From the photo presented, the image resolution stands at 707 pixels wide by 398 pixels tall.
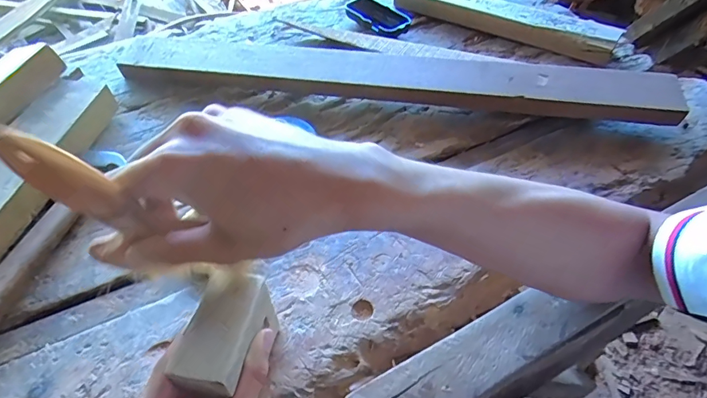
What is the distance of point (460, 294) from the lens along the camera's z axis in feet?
1.29

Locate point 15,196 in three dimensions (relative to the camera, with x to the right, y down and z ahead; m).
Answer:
(-0.325, -0.002, 0.413)

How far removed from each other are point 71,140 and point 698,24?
1.31 metres

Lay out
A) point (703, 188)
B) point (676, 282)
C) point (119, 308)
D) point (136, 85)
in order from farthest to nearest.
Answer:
1. point (136, 85)
2. point (703, 188)
3. point (119, 308)
4. point (676, 282)

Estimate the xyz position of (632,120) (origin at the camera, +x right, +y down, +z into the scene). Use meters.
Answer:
(0.318, -0.090, 0.491)

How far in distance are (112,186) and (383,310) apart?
0.25 metres

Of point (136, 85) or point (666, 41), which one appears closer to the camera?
point (136, 85)

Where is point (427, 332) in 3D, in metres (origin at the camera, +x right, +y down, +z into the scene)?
(0.065, 0.117, 0.380)

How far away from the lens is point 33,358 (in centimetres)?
36.0

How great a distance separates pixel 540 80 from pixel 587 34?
0.506 ft

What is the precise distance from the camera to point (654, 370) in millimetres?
1015

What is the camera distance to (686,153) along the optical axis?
1.573 ft

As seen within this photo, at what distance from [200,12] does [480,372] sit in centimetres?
160.0

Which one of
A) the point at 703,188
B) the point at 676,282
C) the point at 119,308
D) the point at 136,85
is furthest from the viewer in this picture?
the point at 136,85

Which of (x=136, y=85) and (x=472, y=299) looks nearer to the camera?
(x=472, y=299)

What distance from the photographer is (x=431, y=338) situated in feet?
1.25

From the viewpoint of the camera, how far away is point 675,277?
269 mm

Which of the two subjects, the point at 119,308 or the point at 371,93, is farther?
the point at 371,93

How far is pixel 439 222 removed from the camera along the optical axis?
9.89 inches

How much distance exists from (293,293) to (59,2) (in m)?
1.57

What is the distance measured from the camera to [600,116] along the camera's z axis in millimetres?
494

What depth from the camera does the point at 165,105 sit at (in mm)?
575

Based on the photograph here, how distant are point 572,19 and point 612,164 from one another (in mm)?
267
